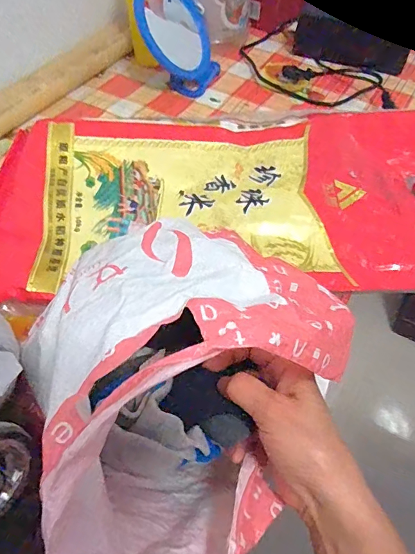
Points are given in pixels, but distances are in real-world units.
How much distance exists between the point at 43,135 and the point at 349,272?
1.334 feet

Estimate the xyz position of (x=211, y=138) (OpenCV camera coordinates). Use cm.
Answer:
(0.6, -18.4, 55.6)

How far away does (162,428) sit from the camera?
0.26 metres

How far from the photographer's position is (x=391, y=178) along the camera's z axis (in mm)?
527

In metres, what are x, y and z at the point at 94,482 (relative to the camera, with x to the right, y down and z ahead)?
(-0.051, 0.092, 0.187)

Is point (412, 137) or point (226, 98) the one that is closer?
point (412, 137)

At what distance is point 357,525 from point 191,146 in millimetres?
450

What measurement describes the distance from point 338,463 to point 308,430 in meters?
0.02

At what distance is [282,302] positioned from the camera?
223 millimetres

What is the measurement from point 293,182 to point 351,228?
9.1 cm

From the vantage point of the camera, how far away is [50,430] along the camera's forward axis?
0.18 m

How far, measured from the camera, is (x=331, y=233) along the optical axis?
493 mm

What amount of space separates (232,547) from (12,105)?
2.049 ft

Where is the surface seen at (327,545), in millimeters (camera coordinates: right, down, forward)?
(70, 158, 245)

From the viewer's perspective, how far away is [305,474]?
24.1cm

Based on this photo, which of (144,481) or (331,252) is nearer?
(144,481)

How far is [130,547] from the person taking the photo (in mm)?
228

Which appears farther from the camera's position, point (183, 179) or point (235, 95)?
point (235, 95)

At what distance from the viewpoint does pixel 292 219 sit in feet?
1.63

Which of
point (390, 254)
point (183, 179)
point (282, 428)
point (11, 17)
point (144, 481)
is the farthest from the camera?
point (11, 17)

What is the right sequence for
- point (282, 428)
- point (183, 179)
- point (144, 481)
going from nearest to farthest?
point (282, 428) → point (144, 481) → point (183, 179)

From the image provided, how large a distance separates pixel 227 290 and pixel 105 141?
0.37m

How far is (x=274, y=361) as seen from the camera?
28.6cm
